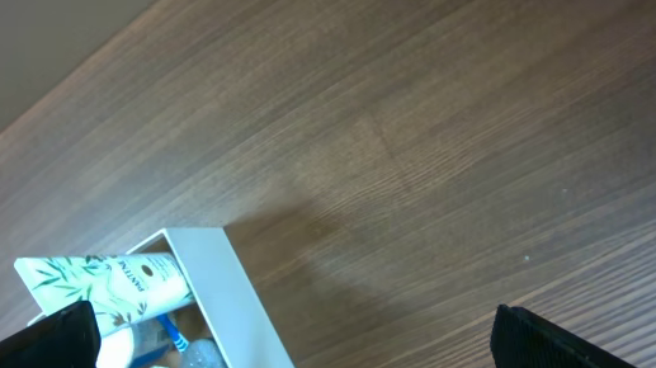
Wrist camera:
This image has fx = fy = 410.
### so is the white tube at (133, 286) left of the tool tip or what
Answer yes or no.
yes

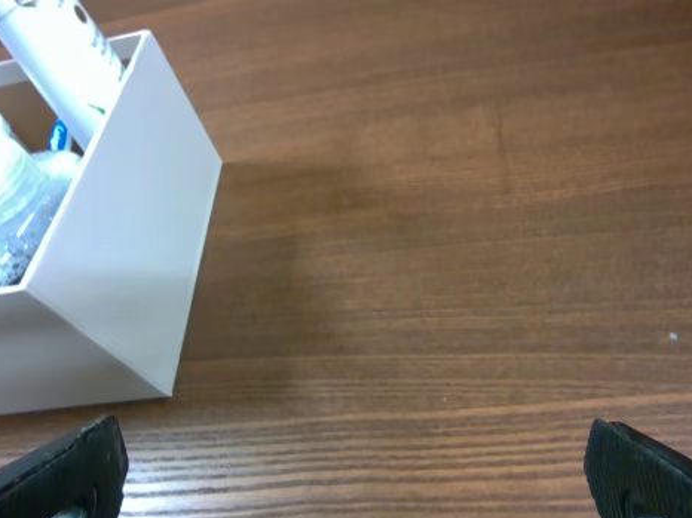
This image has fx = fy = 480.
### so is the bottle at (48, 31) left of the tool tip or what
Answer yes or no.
yes

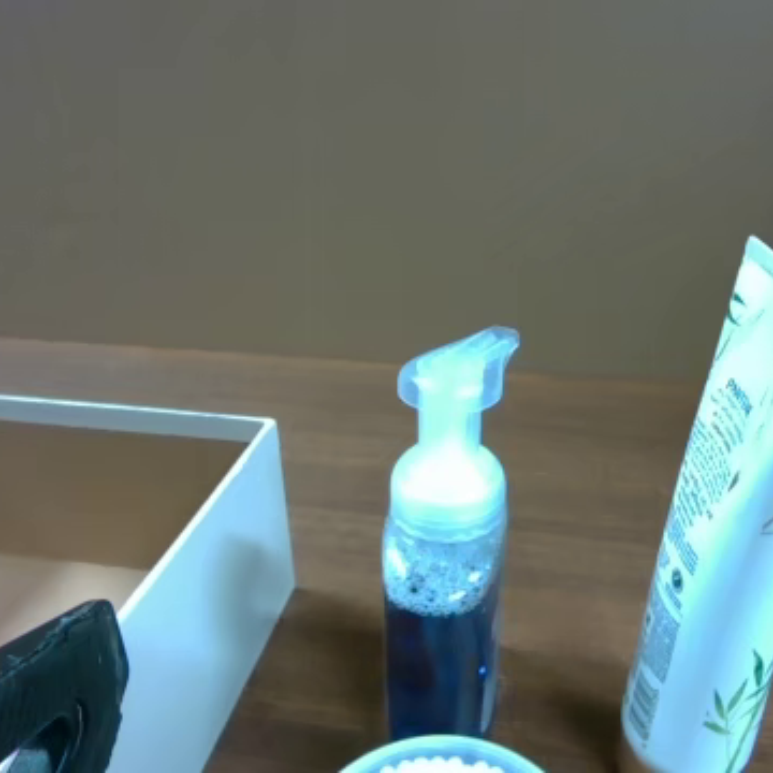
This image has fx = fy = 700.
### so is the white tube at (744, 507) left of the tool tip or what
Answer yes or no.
no

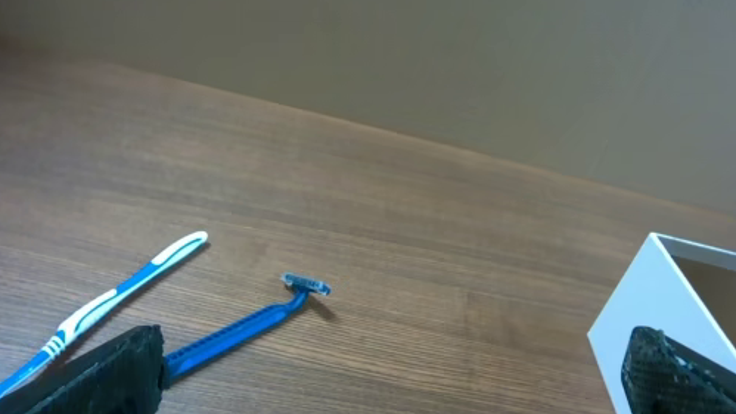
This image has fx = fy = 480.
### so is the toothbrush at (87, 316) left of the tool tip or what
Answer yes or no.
yes

